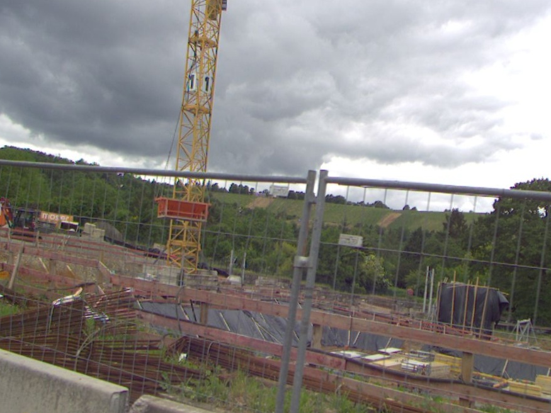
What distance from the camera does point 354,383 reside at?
24.2 feet

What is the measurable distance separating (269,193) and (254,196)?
9cm

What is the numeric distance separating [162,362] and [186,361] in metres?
0.29

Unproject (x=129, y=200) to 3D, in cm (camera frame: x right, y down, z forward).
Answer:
(-90, -3, 389)

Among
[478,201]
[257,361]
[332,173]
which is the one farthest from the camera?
[257,361]

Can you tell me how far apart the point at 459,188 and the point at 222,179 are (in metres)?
1.32

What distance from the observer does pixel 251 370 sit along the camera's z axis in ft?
24.0

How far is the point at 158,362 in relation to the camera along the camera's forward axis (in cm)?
731

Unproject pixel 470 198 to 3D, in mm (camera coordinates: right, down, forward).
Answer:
(896, -37, 2829)

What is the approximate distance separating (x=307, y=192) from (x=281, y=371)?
4.40 m

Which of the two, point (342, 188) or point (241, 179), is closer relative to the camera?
point (342, 188)

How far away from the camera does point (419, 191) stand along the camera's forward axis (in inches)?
114

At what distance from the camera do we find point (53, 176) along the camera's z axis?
4377 mm

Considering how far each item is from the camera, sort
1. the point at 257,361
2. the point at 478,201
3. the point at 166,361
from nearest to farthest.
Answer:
1. the point at 478,201
2. the point at 166,361
3. the point at 257,361

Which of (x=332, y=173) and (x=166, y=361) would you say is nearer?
(x=332, y=173)

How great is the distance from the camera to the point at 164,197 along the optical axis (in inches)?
1411

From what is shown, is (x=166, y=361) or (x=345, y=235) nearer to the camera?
(x=345, y=235)

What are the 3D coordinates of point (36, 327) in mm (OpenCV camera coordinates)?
(-3065, 1491, 8023)

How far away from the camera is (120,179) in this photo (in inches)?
156

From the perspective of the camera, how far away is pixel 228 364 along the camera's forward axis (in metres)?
7.53

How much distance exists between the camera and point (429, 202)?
2883mm

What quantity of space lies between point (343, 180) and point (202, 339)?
20.4 feet

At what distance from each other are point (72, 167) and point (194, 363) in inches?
150
